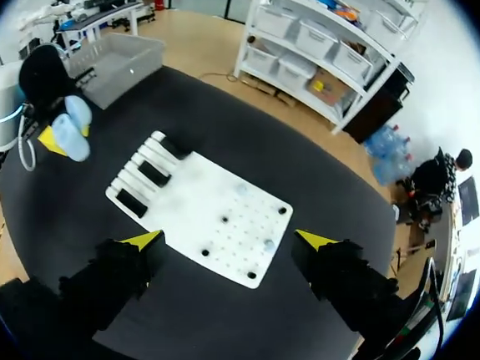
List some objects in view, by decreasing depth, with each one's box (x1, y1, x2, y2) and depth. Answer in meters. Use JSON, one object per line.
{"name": "cardboard box", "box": [240, 73, 276, 96], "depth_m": 1.579}
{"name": "cardboard box", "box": [276, 92, 297, 108], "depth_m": 1.531}
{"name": "white storage shelf", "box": [240, 62, 341, 124], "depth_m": 1.433}
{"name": "clear plastic storage box", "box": [246, 42, 284, 74], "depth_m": 1.360}
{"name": "cardboard box", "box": [308, 68, 351, 106], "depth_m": 1.329}
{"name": "clear plastic storage box", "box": [278, 53, 317, 92], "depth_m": 1.238}
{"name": "white storage shelf", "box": [251, 28, 366, 95], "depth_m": 1.032}
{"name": "clear plastic storage box", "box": [333, 42, 372, 83], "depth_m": 0.942}
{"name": "clear plastic storage box", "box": [296, 19, 338, 59], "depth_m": 0.905}
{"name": "gray plastic bin", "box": [68, 33, 165, 109], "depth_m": 0.414}
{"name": "white plastic board", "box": [106, 132, 293, 288], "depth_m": 0.269}

